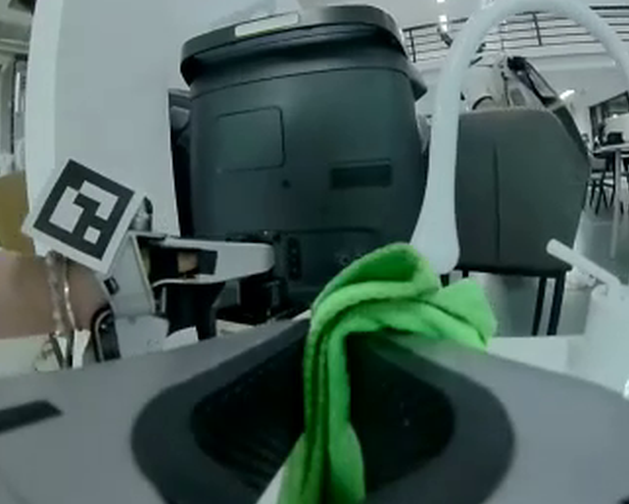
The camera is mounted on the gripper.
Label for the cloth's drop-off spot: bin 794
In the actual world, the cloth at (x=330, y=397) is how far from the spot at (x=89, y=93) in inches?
22.5
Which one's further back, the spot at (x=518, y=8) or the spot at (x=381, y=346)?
spot at (x=518, y=8)
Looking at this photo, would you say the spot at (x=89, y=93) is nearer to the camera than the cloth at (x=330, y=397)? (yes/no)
No
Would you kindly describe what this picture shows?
A bright green cloth hangs in front of the camera, with a large dark machine, a grey chair, a curved white object and a black-and-white square marker in an indoor space behind it.
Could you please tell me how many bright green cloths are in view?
One green cloth
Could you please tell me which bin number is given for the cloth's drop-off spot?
Bin 794
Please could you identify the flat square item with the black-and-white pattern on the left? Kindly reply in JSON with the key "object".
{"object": "fiducial marker"}
